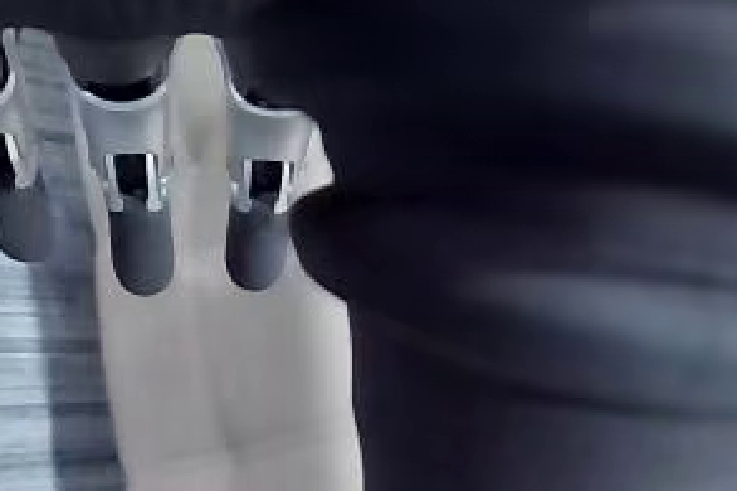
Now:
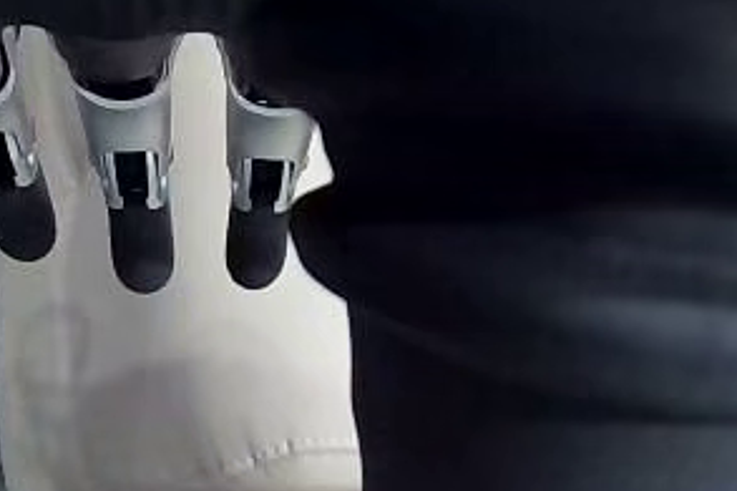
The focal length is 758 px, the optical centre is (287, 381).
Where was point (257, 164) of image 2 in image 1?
on the gripper
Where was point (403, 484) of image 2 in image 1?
on the gripper
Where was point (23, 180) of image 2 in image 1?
on the gripper
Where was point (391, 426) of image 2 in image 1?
on the gripper
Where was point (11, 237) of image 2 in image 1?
on the gripper
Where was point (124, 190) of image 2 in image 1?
on the gripper
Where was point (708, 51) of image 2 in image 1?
on the gripper
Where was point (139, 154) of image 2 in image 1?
on the gripper
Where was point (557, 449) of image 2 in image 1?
on the gripper
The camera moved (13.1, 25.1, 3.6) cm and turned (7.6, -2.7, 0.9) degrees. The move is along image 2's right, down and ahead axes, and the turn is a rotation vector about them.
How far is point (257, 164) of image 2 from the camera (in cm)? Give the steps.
In image 1: it moves with the camera, so can't triangulate
Depth ≈ 15.2 cm
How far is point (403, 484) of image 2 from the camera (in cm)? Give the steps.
In image 1: it moves with the camera, so can't triangulate
Depth ≈ 7.0 cm
